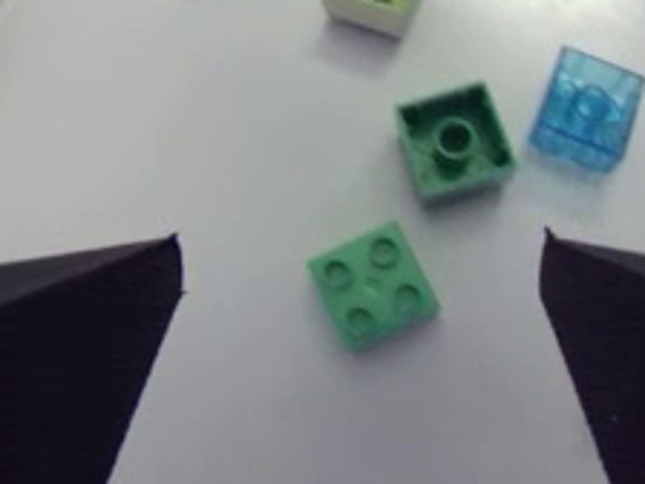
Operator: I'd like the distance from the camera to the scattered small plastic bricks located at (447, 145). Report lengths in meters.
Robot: Estimated at 0.214 meters.
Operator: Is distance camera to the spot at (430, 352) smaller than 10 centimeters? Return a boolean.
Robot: false
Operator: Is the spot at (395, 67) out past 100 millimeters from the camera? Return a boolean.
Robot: true
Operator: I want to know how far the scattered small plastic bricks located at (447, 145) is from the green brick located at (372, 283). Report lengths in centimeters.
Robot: It's about 5.4 centimeters.
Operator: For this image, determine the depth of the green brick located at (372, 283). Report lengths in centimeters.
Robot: Approximately 20.1 centimeters.
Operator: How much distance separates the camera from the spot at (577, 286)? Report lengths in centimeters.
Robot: Looks like 9.5 centimeters.
